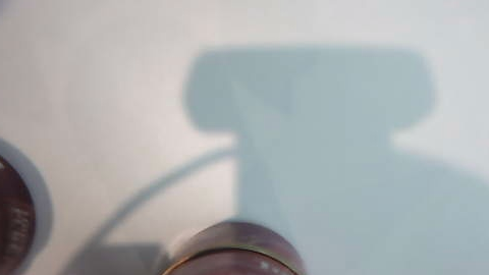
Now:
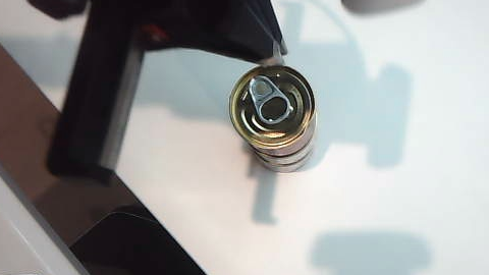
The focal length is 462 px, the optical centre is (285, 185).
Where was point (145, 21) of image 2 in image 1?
moved
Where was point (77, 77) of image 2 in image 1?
moved
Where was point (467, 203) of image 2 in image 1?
out of view
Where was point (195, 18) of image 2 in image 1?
moved
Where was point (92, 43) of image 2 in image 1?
moved
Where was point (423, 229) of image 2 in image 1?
out of view
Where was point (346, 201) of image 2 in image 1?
out of view
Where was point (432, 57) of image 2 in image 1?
out of view
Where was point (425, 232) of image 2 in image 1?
out of view
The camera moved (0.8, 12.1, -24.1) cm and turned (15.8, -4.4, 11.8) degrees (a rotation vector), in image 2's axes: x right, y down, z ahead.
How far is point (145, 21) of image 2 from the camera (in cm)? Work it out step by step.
In image 1: it moved, so can't triangulate
Depth ≈ 14.5 cm
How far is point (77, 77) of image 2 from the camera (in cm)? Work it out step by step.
In image 1: it moved, so can't triangulate
Depth ≈ 14.1 cm
